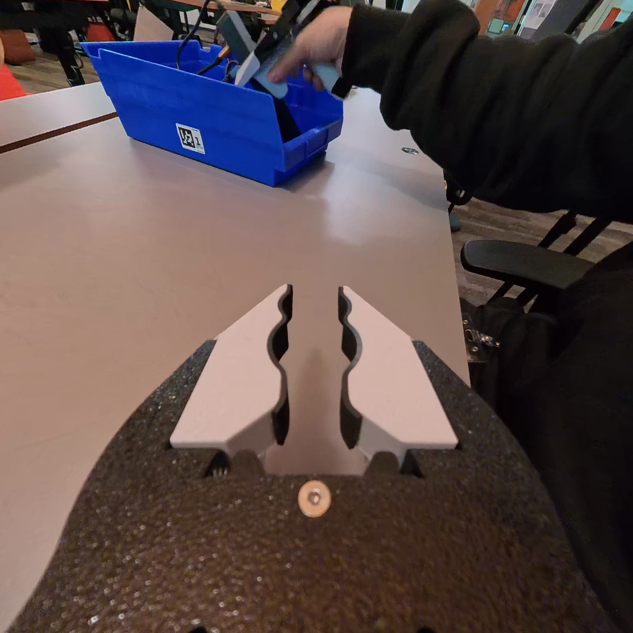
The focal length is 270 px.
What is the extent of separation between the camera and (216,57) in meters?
0.421

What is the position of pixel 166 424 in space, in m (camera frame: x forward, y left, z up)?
(0.067, 0.038, -0.027)

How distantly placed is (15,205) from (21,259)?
9.8 centimetres

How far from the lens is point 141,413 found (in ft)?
0.229

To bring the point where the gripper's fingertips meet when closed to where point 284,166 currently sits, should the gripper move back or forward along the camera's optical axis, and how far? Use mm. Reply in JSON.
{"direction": "forward", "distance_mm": 184}

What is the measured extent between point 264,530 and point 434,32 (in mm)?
452

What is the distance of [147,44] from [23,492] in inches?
22.58

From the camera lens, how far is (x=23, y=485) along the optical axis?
134 millimetres

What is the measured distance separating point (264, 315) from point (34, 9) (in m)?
2.364

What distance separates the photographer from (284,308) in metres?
0.125

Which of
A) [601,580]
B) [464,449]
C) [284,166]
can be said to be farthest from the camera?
[284,166]

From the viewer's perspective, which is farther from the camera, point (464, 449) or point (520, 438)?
point (520, 438)

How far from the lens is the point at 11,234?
0.814 ft

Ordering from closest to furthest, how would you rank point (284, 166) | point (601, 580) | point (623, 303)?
1. point (601, 580)
2. point (623, 303)
3. point (284, 166)

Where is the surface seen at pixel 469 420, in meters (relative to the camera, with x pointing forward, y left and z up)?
(0.069, -0.040, -0.027)

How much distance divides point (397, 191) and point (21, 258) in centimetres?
44.6

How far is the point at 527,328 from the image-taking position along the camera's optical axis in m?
0.288

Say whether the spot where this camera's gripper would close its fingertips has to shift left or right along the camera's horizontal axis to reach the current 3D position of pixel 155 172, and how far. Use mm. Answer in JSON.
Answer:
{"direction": "left", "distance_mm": 216}

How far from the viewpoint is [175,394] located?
0.246ft

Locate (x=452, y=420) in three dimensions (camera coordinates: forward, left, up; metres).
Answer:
(0.069, -0.035, -0.027)

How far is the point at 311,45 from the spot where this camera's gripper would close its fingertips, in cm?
37.7

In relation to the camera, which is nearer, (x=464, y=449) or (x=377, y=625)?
(x=377, y=625)

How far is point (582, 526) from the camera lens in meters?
0.163

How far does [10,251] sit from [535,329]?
19.95 inches

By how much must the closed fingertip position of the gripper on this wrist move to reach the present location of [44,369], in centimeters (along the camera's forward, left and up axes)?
(2.0, 17.7, -4.9)

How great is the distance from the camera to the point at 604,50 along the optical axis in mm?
242
